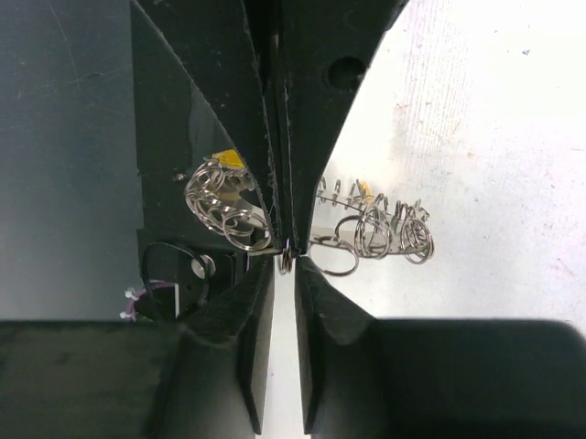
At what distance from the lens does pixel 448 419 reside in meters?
0.029

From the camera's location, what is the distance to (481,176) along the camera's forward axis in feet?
1.100

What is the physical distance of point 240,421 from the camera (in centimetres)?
7.1

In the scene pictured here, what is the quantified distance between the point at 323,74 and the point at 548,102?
0.326 meters

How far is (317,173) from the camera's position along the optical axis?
0.332 feet

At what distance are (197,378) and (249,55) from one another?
0.187ft

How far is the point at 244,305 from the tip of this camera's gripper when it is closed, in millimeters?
60

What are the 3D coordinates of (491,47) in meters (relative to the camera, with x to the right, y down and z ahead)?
(0.172, -0.148, 0.307)

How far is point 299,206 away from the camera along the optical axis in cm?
11.3

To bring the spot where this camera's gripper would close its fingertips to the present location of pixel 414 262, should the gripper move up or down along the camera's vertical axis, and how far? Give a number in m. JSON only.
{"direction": "down", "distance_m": 0.026}

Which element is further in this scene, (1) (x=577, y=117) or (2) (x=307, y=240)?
(1) (x=577, y=117)

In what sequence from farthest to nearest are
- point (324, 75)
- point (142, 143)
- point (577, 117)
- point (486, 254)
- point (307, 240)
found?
point (142, 143) > point (486, 254) > point (577, 117) > point (307, 240) > point (324, 75)

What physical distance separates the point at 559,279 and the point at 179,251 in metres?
0.399

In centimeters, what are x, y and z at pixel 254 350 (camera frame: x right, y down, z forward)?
(-0.8, 2.9, 8.0)

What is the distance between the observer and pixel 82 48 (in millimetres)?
395

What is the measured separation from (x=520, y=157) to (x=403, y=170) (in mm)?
103

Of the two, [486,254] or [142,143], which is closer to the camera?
[486,254]

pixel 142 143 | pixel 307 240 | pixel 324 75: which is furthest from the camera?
pixel 142 143

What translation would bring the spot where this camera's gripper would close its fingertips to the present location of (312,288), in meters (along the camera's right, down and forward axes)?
(0.009, 0.001, -0.046)

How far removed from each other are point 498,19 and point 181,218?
1.201ft

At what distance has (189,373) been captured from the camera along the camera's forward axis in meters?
0.041

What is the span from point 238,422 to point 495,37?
356mm

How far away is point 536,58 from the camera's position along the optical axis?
302mm

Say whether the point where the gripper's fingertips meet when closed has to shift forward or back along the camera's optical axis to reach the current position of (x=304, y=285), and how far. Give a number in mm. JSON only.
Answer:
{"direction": "back", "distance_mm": 43}

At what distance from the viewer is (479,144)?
329 millimetres

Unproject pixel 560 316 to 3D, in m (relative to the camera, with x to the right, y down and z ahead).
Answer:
(0.265, 0.097, 0.350)
